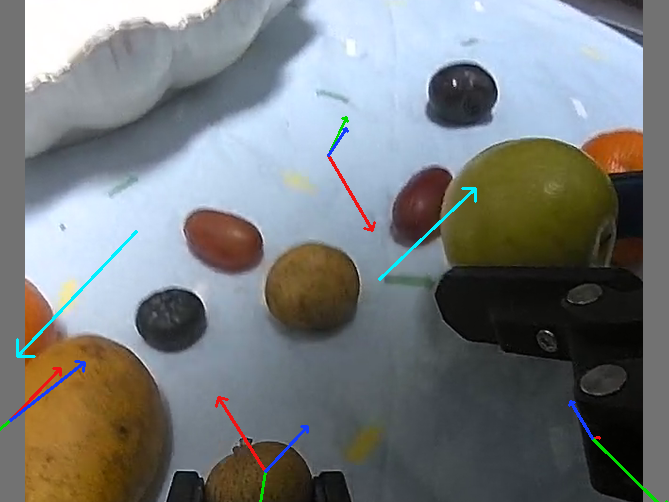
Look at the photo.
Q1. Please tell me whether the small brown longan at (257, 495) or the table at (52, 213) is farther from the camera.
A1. the table

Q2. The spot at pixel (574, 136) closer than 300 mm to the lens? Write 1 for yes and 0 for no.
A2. 1

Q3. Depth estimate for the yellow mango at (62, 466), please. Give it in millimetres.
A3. about 113 mm

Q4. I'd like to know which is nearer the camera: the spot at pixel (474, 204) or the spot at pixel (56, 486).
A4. the spot at pixel (56, 486)

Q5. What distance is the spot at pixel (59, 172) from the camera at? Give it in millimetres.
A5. about 234 mm

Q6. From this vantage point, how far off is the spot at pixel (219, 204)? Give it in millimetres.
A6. about 213 mm

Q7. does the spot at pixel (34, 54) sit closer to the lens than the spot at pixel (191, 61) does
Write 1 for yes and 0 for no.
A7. 0

